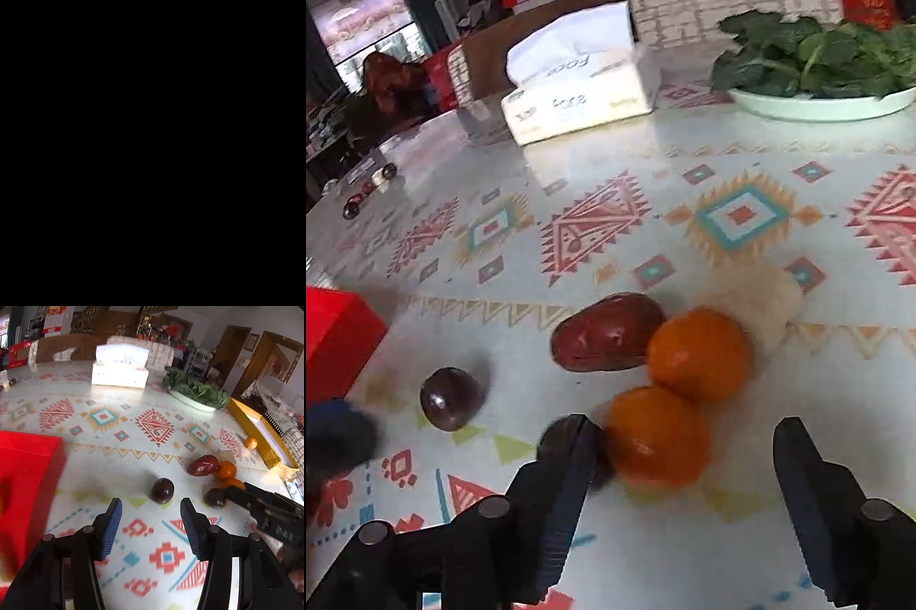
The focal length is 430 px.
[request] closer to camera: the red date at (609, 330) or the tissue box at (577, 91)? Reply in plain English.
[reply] Between the red date at (609, 330) and the tissue box at (577, 91), the one that comes first in depth is the red date.
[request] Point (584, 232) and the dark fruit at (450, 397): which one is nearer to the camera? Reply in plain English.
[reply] In the comparison between point (584, 232) and the dark fruit at (450, 397), the closer to the camera is the dark fruit at (450, 397).
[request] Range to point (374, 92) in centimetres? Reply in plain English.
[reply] The camera is separated from point (374, 92) by 289.9 centimetres.
